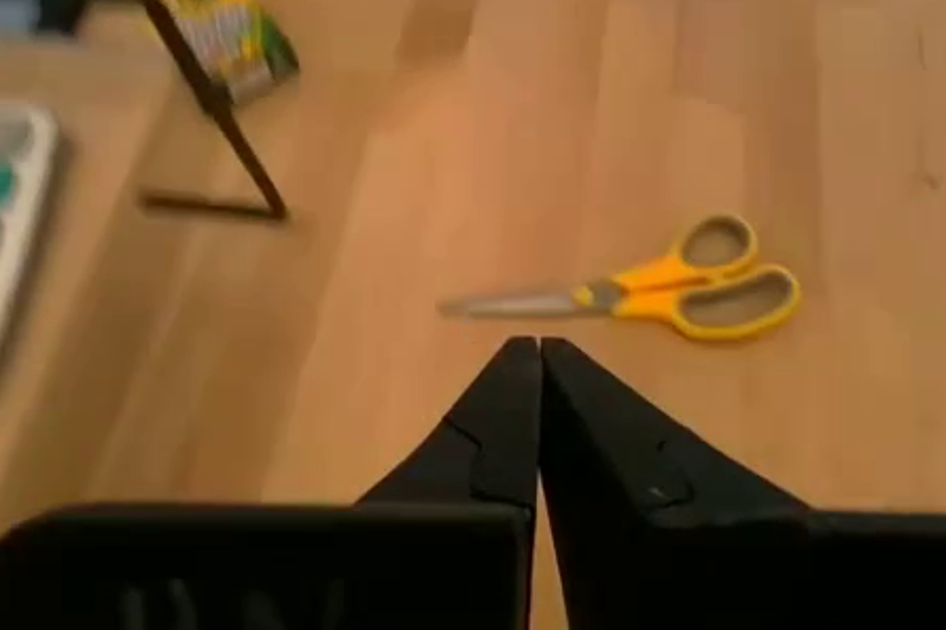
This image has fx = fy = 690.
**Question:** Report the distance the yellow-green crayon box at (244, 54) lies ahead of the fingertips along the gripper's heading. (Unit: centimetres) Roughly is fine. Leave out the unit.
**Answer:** 37

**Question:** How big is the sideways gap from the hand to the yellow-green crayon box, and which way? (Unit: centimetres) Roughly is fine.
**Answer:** 16 to the left

